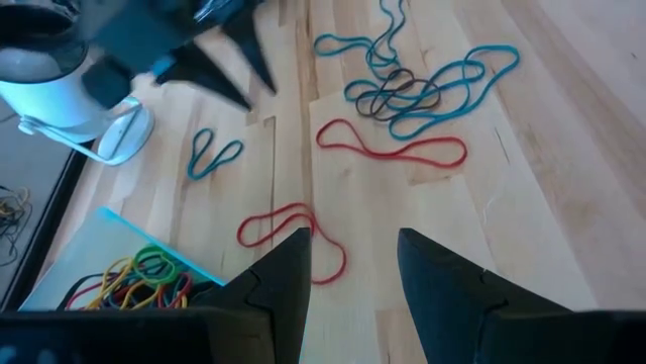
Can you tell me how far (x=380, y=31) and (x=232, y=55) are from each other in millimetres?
237

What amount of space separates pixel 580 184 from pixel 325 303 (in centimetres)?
20.0

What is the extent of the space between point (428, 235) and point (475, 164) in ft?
0.23

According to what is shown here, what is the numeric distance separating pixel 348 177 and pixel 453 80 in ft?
0.44

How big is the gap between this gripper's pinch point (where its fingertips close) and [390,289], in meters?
0.15

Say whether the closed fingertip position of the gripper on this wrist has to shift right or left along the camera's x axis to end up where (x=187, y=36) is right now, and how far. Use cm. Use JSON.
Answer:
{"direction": "left", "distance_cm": 8.8}

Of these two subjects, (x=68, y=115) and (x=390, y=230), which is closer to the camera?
(x=390, y=230)

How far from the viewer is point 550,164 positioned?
0.23 m

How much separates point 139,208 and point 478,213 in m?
0.39

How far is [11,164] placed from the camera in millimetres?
2781

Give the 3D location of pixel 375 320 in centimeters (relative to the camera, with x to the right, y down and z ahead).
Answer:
(3.6, 9.6, 23.3)

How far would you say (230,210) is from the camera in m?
0.34

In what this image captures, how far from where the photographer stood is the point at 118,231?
0.33 m

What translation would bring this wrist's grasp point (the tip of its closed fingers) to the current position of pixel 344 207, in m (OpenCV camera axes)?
(0.006, 0.001, 0.179)

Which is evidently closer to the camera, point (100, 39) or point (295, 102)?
point (100, 39)

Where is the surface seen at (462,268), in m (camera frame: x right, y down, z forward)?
(0.032, 0.019, 0.075)

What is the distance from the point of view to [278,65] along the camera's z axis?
0.44 meters

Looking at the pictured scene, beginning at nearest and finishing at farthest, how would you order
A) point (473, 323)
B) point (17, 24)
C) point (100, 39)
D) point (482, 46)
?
1. point (473, 323)
2. point (100, 39)
3. point (482, 46)
4. point (17, 24)

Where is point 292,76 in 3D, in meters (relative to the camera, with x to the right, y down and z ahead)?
(-0.043, -0.137, 0.412)

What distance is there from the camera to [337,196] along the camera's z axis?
0.30 m

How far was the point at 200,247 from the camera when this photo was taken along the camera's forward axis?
0.34m

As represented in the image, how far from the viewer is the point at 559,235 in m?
0.21

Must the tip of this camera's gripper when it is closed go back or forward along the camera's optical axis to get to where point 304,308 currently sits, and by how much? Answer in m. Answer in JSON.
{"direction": "back", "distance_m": 0.019}

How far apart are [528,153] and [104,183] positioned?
1.730 feet

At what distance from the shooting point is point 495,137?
0.26m

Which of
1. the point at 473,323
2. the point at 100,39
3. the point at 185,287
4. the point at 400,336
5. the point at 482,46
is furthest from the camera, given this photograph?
the point at 482,46
